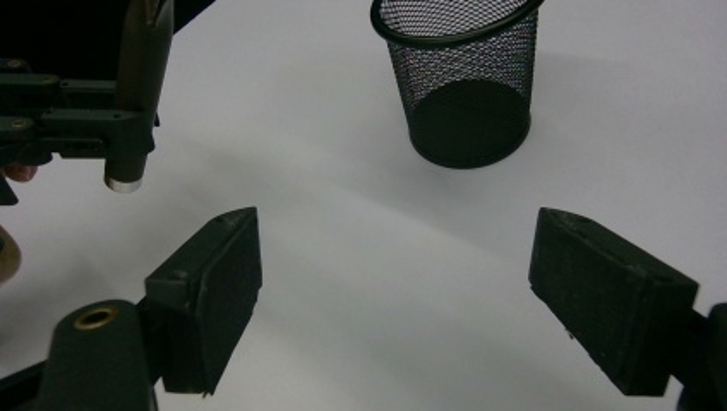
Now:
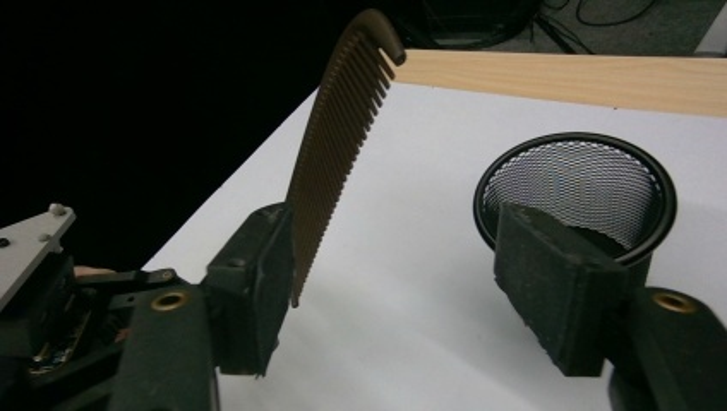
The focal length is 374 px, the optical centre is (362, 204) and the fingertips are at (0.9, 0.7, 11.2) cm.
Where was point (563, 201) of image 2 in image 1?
[466, 36]
